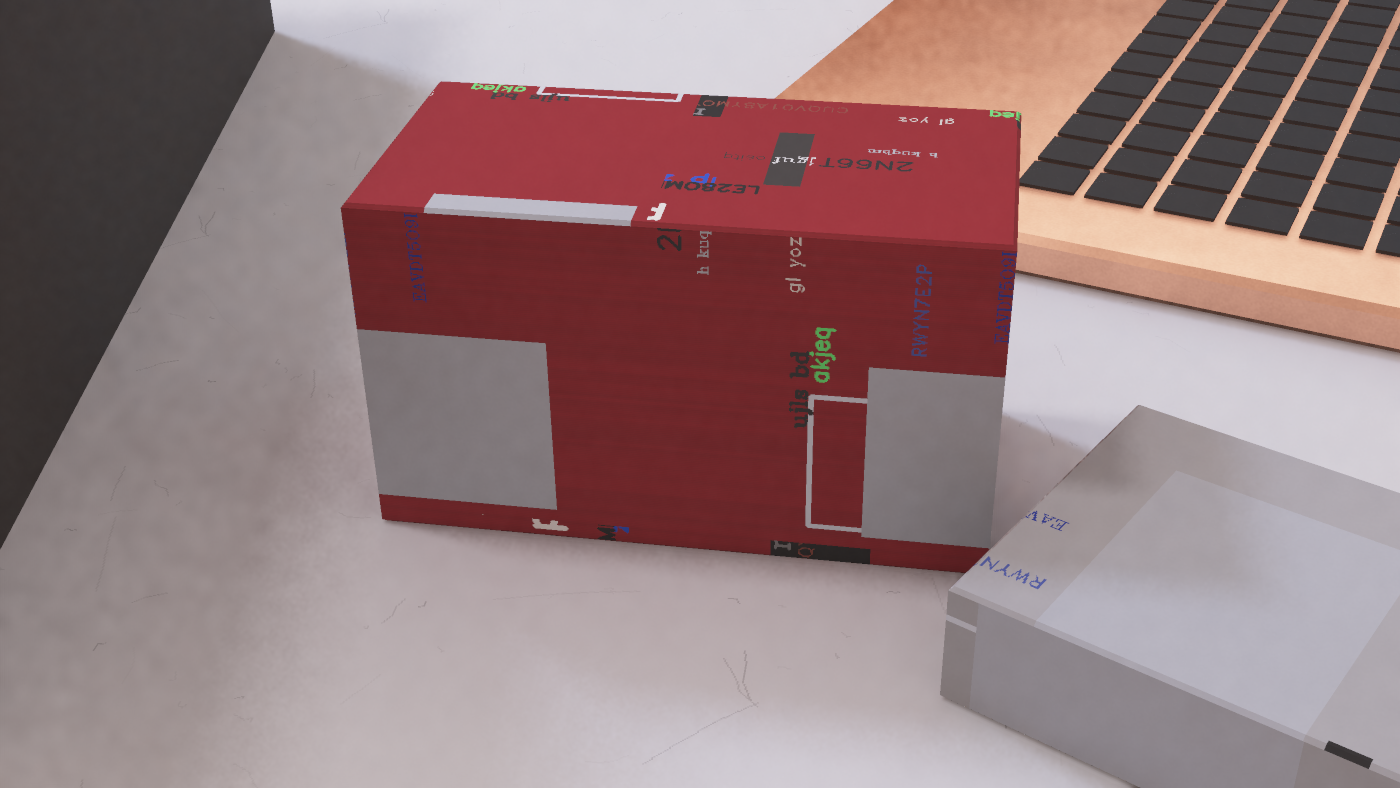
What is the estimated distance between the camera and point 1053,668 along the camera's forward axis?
0.300 metres

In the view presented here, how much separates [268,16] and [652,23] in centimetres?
13.7

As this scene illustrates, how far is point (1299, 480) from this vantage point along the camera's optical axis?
0.334 metres

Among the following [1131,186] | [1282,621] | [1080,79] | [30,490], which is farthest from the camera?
[1080,79]

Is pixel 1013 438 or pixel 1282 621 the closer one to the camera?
pixel 1282 621

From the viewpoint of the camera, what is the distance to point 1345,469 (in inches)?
15.07

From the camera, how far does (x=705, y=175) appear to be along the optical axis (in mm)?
340

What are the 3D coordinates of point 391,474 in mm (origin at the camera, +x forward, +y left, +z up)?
(363, 64, -17)

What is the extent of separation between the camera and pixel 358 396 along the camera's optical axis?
41.4 centimetres

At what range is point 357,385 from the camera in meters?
0.418

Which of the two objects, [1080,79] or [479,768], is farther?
[1080,79]

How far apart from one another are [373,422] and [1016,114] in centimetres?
14.8

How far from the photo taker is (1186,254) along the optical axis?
1.460 ft

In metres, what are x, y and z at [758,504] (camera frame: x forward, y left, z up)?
(0.352, -0.012, -0.022)

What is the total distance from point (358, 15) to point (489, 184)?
33.1 centimetres

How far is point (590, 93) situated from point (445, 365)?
0.236ft

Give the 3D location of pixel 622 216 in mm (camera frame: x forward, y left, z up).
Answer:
(325, 14, 33)

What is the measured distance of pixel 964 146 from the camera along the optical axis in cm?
35.0

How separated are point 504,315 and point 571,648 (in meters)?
0.066

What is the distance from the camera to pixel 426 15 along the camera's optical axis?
64.1 cm

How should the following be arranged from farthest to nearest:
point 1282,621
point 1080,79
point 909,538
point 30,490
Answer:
point 1080,79 → point 30,490 → point 909,538 → point 1282,621

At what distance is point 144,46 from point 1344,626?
1.119 feet

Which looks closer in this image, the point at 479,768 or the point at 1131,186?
the point at 479,768
